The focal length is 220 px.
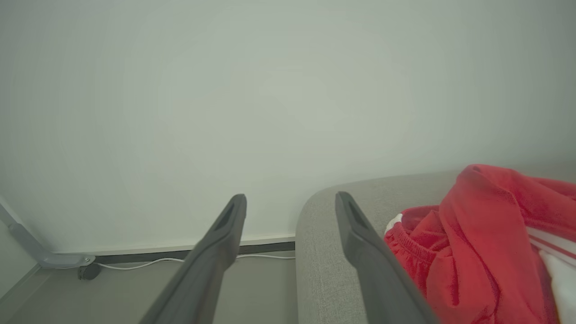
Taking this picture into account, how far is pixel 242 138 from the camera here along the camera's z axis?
23.22 inches

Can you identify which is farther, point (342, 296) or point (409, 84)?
point (409, 84)

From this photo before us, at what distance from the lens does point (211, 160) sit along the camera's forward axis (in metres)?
0.62

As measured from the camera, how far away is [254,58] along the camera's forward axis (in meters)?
0.49

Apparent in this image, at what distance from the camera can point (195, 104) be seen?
54.2 centimetres

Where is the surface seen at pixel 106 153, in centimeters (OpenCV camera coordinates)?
(-50.6, -7.3, 61.0)

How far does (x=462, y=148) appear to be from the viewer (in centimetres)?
59.7

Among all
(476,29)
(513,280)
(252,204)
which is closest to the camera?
(513,280)

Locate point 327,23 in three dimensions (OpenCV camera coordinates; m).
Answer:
(0.084, -0.325, 0.453)

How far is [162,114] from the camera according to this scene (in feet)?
1.83

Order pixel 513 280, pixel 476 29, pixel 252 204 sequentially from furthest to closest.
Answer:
pixel 252 204 → pixel 476 29 → pixel 513 280

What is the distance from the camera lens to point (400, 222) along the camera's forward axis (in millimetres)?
281

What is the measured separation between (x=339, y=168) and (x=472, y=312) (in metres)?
0.49

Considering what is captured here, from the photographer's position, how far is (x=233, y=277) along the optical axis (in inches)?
29.04

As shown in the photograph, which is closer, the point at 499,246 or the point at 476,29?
the point at 499,246

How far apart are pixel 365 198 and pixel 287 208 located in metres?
0.34

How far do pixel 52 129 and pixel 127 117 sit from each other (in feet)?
0.74

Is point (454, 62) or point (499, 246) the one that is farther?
point (454, 62)

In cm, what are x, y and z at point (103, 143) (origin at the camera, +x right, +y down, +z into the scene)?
(-50.2, -9.9, 59.5)

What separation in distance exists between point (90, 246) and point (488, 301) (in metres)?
1.12

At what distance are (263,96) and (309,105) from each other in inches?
4.49

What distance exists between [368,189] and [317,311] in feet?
0.83

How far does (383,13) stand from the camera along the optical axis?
1.448ft
